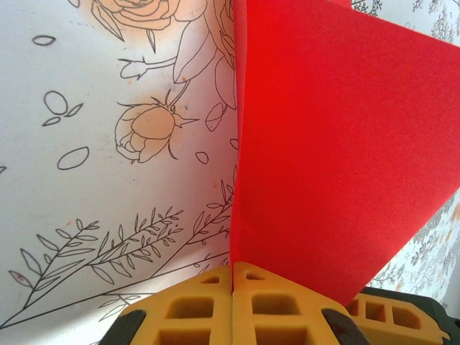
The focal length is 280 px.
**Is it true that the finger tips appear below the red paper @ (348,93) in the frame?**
Yes.

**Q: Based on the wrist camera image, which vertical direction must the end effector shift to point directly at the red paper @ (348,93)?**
Up.

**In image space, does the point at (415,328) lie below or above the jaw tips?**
Below.

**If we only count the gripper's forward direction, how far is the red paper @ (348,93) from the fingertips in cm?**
1.9cm.

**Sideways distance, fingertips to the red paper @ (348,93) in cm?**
Right 3.5cm.

